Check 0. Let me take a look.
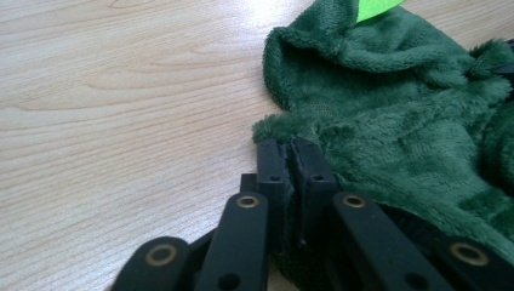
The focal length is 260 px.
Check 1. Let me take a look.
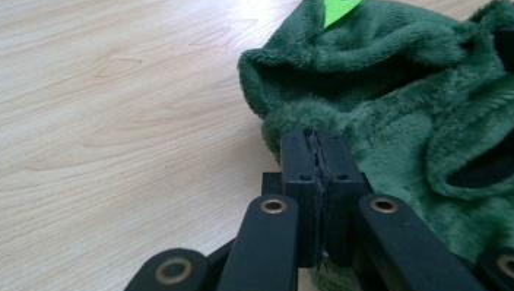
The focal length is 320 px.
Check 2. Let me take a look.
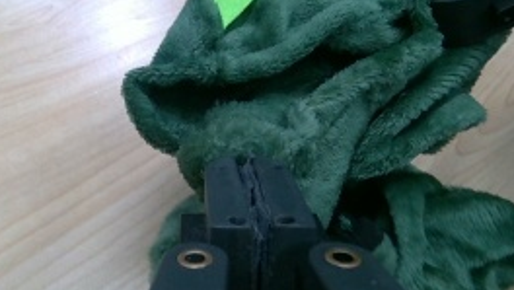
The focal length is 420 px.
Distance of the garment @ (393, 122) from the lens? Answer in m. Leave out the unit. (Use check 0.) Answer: 0.099
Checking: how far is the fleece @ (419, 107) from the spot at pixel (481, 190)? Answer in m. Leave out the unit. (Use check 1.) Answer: 0.045
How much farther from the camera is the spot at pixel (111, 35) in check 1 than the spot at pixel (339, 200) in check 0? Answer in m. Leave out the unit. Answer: 0.176
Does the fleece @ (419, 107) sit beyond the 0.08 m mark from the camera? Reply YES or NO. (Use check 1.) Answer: YES
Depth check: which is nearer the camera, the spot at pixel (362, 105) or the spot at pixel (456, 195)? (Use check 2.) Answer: spot at pixel (362, 105)
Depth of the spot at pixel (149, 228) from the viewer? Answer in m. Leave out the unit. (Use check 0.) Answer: 0.100
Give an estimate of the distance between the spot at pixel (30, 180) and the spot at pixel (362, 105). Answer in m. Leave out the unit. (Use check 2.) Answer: 0.169
